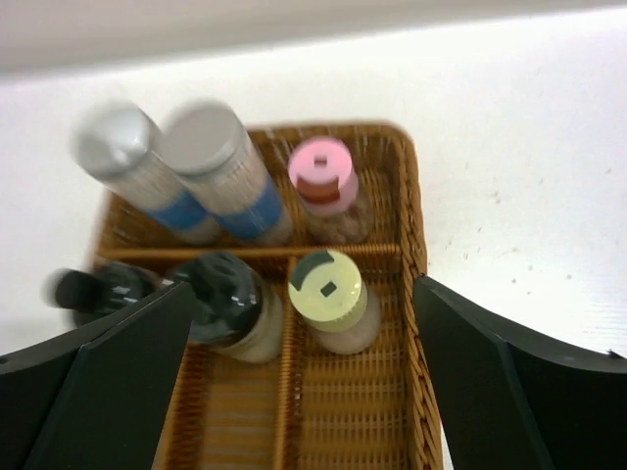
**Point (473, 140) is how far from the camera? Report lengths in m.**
about 0.398 m

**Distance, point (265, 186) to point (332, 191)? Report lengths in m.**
about 0.059 m

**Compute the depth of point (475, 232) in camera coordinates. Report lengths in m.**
about 0.358 m

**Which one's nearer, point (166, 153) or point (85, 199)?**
point (166, 153)

